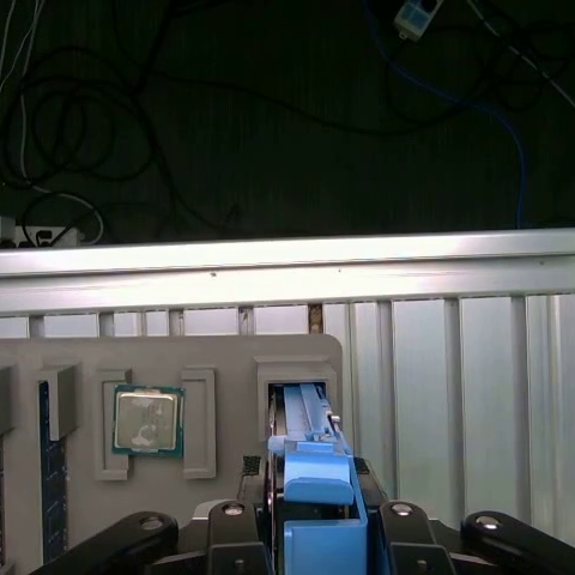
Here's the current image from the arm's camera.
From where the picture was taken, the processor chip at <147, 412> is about 0.25m away.
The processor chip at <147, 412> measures 0.04m across.
